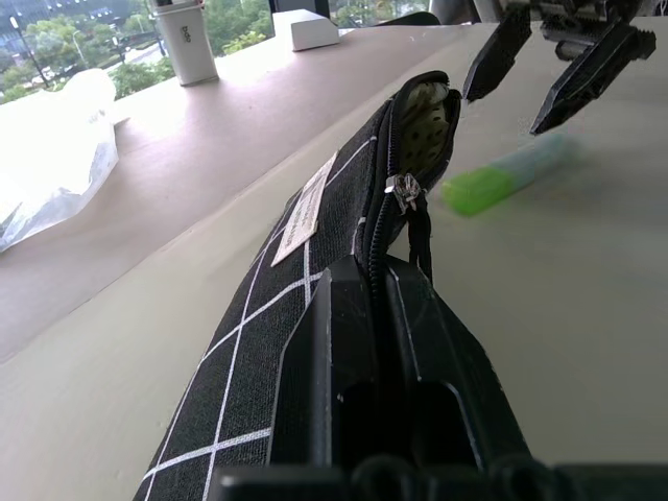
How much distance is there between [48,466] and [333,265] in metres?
0.14

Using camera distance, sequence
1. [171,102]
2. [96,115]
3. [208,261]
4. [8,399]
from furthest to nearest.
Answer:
[171,102] > [96,115] > [208,261] > [8,399]

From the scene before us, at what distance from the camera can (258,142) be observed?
36.4 centimetres

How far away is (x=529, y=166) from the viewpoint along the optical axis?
269mm

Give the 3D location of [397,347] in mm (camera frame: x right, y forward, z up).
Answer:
(10, 67, -15)

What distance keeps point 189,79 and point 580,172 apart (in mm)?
516

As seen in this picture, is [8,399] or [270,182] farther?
[270,182]

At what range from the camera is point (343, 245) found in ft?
0.36

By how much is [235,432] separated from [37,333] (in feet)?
0.54

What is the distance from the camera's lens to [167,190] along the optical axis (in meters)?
0.31

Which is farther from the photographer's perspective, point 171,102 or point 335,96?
point 171,102

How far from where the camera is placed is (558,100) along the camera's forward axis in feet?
0.73

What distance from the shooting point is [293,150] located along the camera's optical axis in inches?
13.34

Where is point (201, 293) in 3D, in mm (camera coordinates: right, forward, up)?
(-68, 213, -21)

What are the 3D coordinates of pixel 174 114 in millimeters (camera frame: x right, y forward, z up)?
(-182, 468, 160)

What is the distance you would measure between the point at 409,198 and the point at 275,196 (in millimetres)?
189

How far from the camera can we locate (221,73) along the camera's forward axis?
23.49 inches

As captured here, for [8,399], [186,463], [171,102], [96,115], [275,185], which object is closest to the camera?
[186,463]

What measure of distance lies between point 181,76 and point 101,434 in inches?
21.09

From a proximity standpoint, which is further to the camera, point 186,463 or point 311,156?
point 311,156

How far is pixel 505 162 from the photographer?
0.28 m

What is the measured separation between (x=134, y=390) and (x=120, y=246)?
12.2 centimetres

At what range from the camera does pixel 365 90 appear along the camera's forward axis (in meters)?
0.44
